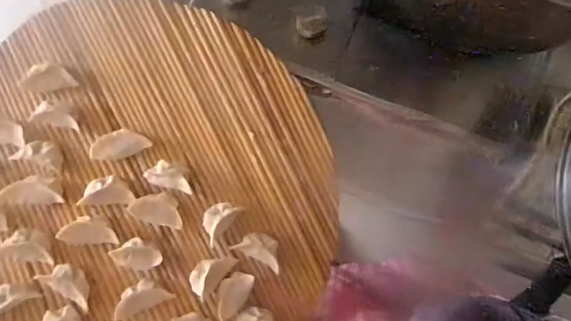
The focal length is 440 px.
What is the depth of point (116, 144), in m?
0.518
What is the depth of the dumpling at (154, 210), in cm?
51.9
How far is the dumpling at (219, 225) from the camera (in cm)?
52.5
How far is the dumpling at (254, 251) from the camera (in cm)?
52.8
